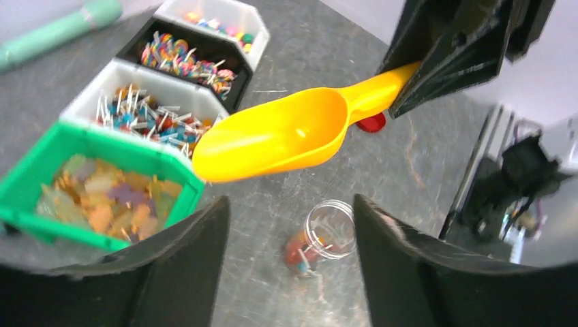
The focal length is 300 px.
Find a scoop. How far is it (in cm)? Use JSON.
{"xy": [279, 136], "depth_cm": 23.6}
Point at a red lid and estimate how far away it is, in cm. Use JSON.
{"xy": [372, 124], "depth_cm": 57.1}
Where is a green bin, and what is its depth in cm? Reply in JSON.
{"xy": [69, 139], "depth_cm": 34.9}
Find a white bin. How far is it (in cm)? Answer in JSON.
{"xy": [249, 23], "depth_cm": 57.7}
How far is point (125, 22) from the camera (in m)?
0.564
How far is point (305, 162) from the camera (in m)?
0.208
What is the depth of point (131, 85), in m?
0.425
